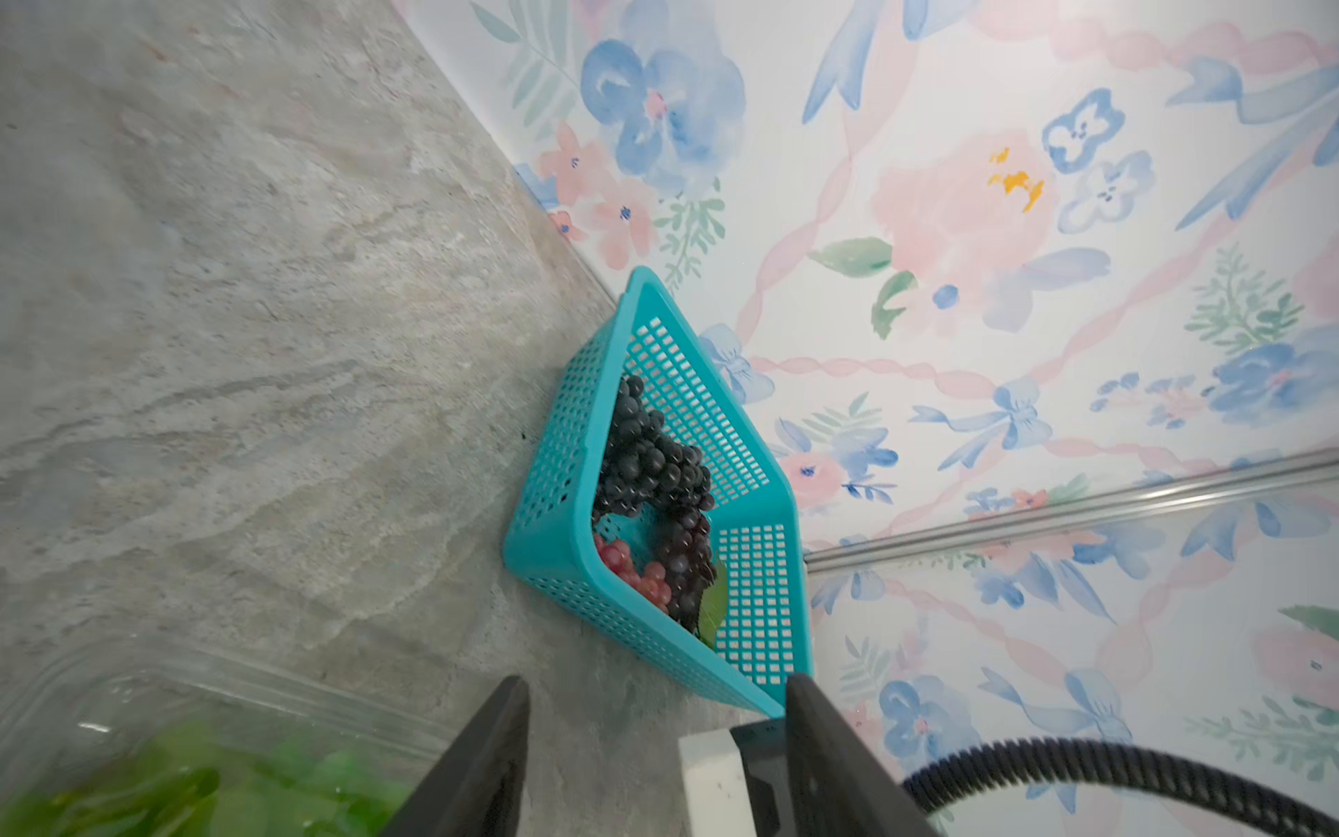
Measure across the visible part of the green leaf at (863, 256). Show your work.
Physical size ≈ 7.9 cm
Edge pixels: (816, 261), (891, 254)
Size in pixels = √((891 - 816)² + (261 - 254)²) = 75 px
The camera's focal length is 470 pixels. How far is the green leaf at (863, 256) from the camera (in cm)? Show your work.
Depth = focal length × physical size / size in pixels = 470 × 7.9 / 75 = 49.5 cm
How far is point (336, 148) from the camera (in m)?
0.293
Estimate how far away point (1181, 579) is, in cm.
66.4
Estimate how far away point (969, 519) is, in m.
0.827
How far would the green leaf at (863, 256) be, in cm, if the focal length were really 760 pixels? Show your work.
Depth = focal length × physical size / size in pixels = 760 × 7.9 / 75 = 80.1 cm
